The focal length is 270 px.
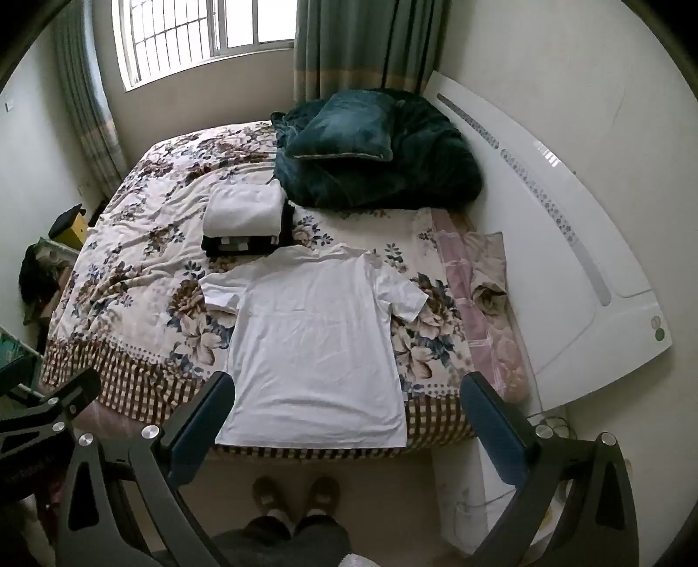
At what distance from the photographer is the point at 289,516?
598mm

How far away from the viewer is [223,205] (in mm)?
653

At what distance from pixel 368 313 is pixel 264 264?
0.317 meters

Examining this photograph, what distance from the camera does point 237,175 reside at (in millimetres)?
1092

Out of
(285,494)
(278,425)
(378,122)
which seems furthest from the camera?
(378,122)

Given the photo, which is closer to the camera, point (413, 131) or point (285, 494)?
point (285, 494)

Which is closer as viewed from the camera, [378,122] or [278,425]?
[278,425]

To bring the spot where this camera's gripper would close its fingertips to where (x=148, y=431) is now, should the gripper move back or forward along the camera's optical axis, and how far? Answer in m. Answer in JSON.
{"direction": "back", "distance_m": 0.063}

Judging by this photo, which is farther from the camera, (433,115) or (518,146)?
(433,115)

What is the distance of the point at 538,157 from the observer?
63.6 cm

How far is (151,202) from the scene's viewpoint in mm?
963

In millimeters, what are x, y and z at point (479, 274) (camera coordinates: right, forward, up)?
(437, 813, 54)

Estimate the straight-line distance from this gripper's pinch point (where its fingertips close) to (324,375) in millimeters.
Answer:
440

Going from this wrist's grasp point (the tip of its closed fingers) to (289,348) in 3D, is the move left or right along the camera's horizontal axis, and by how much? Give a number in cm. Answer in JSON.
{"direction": "left", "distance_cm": 13.0}

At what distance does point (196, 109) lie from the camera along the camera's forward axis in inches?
53.95

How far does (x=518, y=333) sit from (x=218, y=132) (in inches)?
73.98

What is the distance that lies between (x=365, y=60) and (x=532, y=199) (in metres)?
1.374

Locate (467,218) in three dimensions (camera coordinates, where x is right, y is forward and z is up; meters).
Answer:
(0.508, 1.025, 0.305)

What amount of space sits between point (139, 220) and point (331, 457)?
1.168m

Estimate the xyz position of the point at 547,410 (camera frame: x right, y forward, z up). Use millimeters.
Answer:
(573, 550, -343)

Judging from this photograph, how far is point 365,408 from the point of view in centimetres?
51.3

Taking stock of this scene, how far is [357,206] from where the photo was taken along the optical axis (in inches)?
37.22

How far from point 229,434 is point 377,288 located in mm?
495

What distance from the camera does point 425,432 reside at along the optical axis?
529mm

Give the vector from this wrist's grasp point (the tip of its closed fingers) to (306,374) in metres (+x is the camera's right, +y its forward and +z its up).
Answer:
(-0.086, 0.413, -0.139)

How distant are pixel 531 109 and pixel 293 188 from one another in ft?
3.164

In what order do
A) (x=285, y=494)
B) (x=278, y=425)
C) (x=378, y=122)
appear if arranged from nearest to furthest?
(x=278, y=425), (x=285, y=494), (x=378, y=122)
